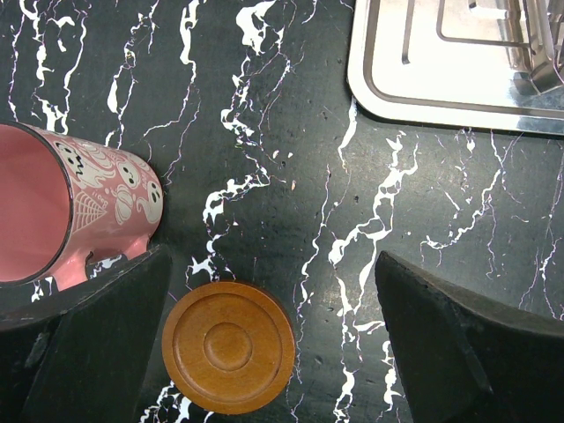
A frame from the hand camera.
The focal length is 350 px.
The forward offset of the pink-maroon cup from the gripper's fingertips along the approach axis is 3.8cm.
With the gripper as reference, the brown round saucer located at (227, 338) sits to the left.
The pink-maroon cup lies to the gripper's left.
